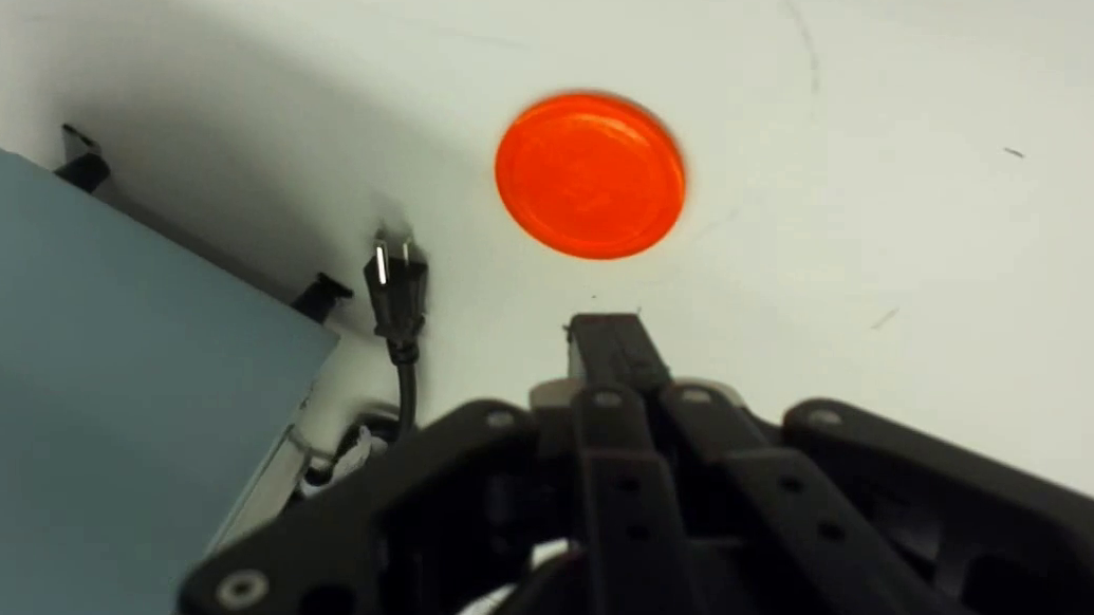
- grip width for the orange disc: 67mm.
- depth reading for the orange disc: 272mm.
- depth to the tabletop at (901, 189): 240mm.
